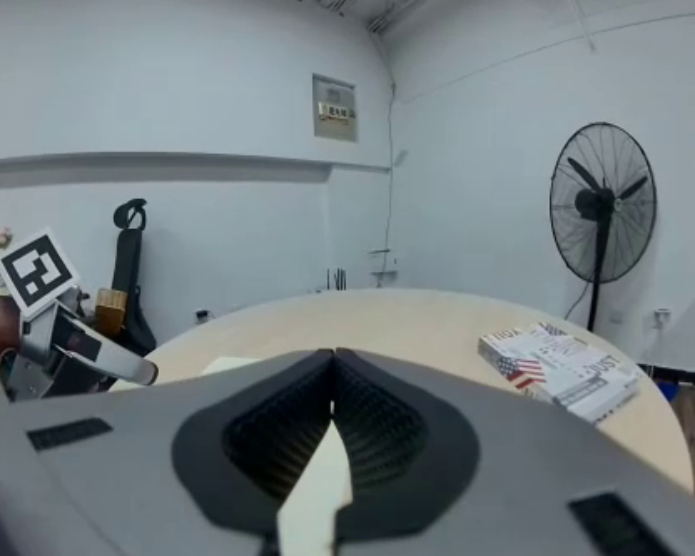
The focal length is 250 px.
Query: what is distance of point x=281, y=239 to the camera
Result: 186.6 cm.
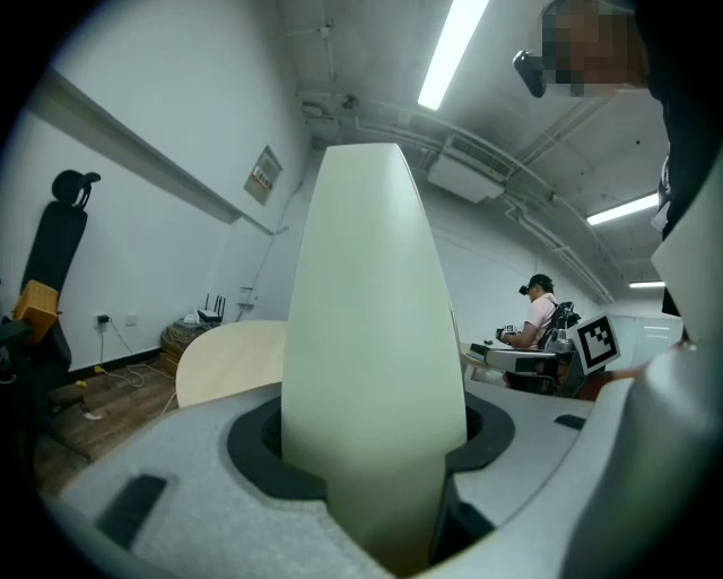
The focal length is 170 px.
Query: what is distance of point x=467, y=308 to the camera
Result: 232.8 cm.
